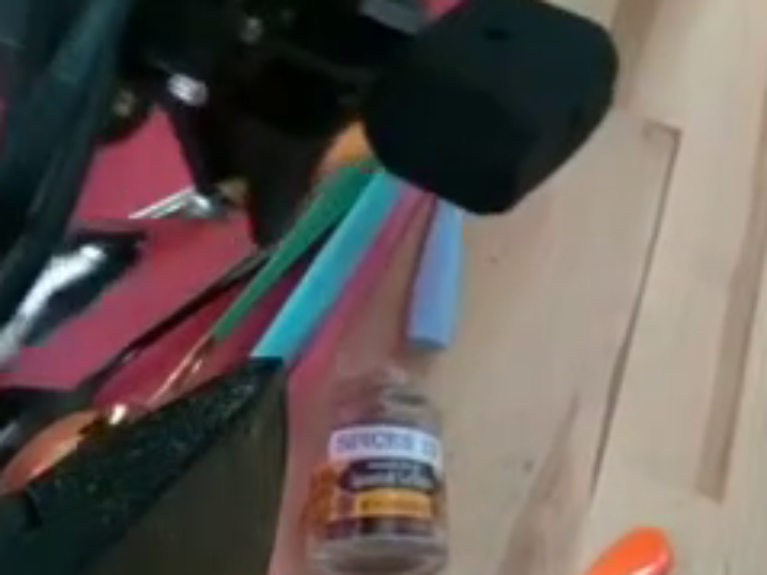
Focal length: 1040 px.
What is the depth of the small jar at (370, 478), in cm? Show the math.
Real size ≈ 3.8 cm
Opposite edges: (313, 482), (444, 475)
Size in pixels = sqrt((444 - 313)^2 + (482 - 475)^2) = 131 px
Distance = focal length * real size / size in pixels = 1040 * 3.8 / 131 = 30.2 cm
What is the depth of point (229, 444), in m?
0.087
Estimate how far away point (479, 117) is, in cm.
22.7
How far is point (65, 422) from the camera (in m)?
0.308
